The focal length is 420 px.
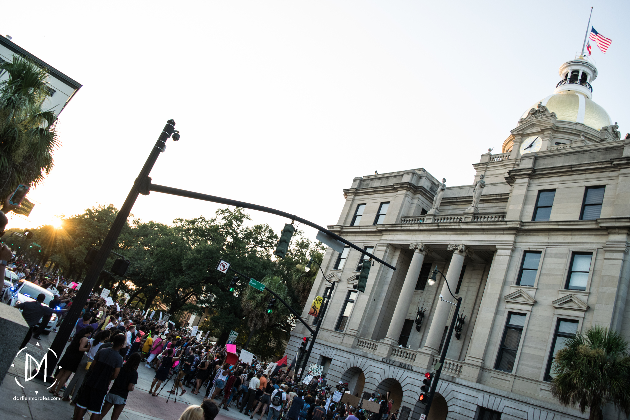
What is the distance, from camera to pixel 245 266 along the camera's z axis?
47.8 metres

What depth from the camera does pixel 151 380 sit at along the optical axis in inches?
738

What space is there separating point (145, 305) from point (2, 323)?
61.2 meters

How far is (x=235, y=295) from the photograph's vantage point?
1929 inches

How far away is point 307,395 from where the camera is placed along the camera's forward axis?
63.4ft

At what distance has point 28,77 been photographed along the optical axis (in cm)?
1866

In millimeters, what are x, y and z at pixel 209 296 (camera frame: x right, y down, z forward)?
(-10079, 8256, 39781)

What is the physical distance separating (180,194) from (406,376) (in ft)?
72.2

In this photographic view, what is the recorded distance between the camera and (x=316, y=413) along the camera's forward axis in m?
17.6

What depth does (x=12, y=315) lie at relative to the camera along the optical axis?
5500 millimetres

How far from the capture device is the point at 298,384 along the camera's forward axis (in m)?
24.8

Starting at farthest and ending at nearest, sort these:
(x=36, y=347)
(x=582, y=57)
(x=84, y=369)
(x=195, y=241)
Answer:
1. (x=195, y=241)
2. (x=582, y=57)
3. (x=36, y=347)
4. (x=84, y=369)

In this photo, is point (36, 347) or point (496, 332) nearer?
point (36, 347)

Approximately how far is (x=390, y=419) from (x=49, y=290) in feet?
71.0

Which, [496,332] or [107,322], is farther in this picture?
[496,332]

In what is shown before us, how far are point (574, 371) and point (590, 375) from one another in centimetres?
54

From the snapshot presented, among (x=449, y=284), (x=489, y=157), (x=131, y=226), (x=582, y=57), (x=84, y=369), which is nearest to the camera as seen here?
(x=84, y=369)

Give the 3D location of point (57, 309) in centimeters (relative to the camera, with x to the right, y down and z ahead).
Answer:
(-1127, 434, 1820)

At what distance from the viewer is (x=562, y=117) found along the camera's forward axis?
126 feet

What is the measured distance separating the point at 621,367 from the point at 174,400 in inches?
722

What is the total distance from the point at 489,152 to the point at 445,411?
876 inches

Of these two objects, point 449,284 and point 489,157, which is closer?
point 449,284

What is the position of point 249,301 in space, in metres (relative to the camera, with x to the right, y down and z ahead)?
(-5.94, 8.35, 37.72)
